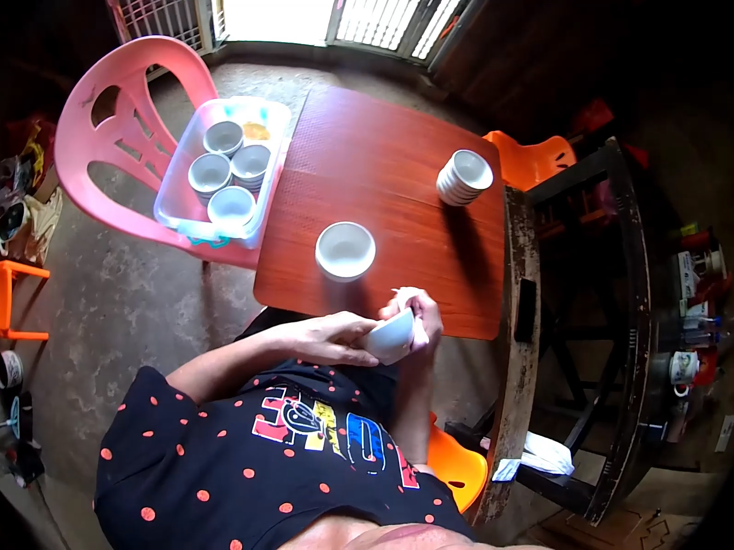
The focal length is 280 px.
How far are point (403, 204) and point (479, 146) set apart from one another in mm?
318

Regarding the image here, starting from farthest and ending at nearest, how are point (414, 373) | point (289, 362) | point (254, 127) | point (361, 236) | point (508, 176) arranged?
point (508, 176), point (254, 127), point (361, 236), point (289, 362), point (414, 373)

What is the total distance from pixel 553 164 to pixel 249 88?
156.1cm

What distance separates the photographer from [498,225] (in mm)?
702

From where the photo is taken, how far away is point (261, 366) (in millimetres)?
322

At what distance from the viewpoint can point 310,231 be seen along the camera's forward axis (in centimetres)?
56.8

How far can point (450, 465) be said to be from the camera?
2.259ft

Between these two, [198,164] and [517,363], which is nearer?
[198,164]

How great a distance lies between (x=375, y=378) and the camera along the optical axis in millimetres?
628

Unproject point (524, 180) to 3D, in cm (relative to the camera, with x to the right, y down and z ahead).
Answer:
(76.3, -44.8, 114.5)

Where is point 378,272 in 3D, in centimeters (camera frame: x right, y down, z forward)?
(2.4, -0.4, 59.4)

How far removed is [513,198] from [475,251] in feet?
0.94

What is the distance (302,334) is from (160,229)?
1.520ft

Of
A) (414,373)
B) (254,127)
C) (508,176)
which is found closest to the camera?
(414,373)

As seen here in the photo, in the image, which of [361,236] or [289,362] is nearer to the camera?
[289,362]

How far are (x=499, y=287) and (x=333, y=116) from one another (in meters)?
0.59

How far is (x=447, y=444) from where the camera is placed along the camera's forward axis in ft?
2.48

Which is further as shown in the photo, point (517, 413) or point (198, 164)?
point (517, 413)

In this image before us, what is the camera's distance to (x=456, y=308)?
0.63m

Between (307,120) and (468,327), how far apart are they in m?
0.63

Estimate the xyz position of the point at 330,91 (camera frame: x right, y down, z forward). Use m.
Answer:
(-0.086, -0.481, 0.622)

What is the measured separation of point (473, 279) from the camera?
2.159 feet

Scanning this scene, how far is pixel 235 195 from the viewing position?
0.55 meters
